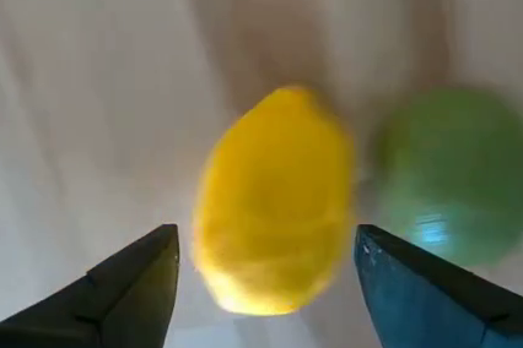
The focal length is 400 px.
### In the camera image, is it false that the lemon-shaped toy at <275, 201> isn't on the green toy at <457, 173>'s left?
Yes.

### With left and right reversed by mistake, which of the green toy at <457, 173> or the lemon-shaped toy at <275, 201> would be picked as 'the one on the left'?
The green toy.

